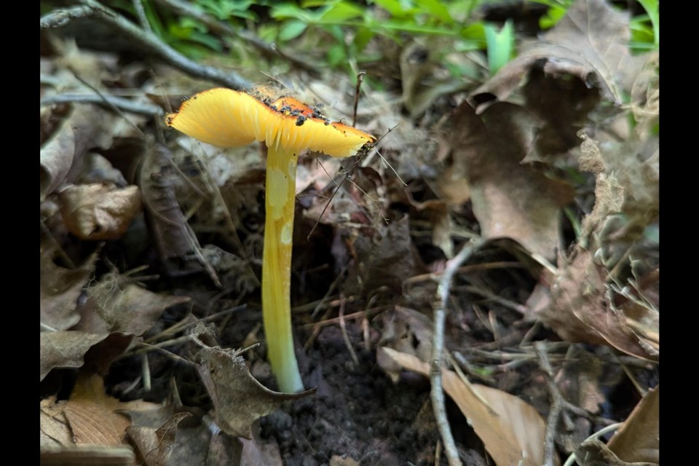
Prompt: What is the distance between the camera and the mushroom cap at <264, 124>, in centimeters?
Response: 13 cm from the camera.

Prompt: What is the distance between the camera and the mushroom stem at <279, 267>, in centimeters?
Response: 15 cm from the camera.

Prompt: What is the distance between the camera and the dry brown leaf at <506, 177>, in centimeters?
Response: 20 cm from the camera.

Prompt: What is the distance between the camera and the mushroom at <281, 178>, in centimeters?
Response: 15 cm from the camera.

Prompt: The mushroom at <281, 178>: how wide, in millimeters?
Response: Looks like 55 mm.

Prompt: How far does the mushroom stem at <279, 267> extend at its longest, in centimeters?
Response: Maybe 7 cm.

